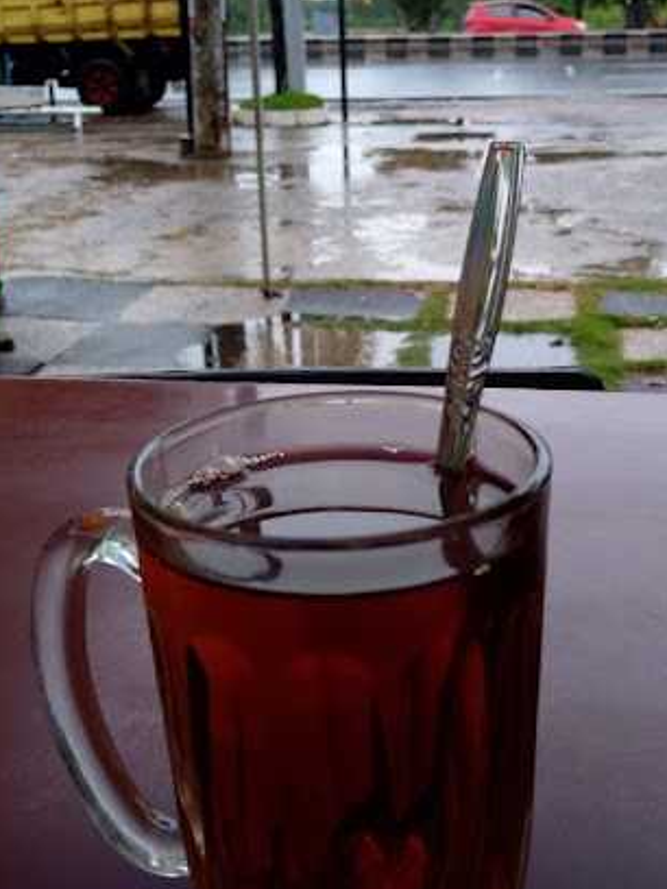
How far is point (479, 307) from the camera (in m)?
0.38
